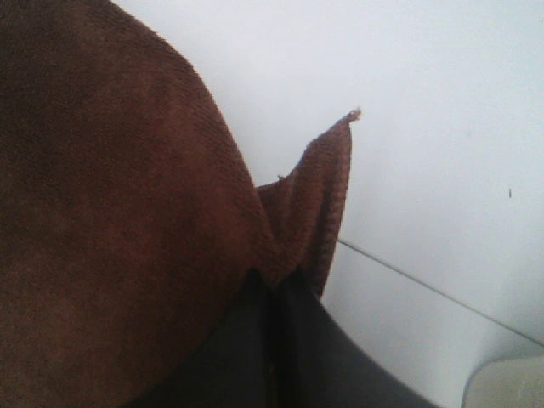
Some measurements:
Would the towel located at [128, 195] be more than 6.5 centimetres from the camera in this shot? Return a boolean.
True
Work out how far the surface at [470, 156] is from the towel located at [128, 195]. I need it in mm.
268 millimetres
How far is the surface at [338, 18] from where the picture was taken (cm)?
32.2 centimetres
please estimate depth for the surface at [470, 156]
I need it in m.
0.325 metres
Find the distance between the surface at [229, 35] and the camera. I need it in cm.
28.3 centimetres
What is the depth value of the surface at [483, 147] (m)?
0.332 metres
